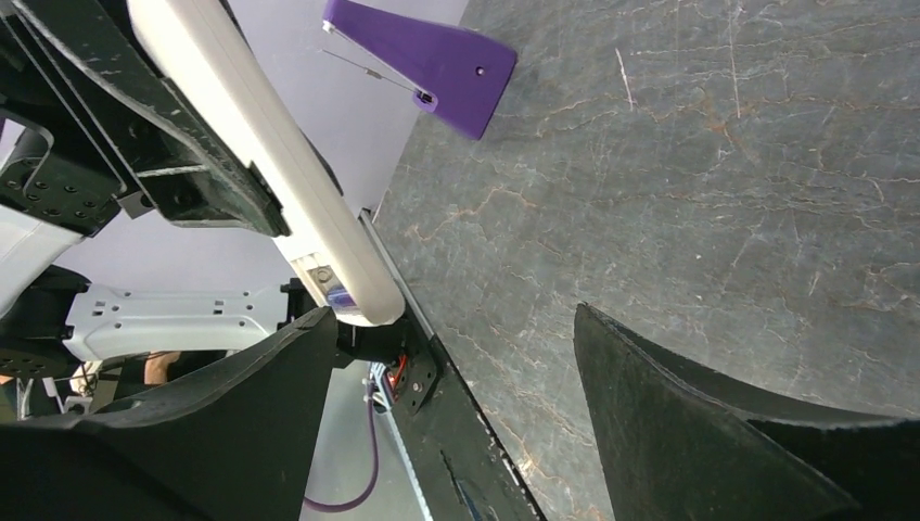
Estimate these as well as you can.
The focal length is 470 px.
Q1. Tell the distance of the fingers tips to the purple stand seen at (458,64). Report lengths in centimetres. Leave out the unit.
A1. 42.4

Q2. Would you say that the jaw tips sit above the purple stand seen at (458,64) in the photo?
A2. no

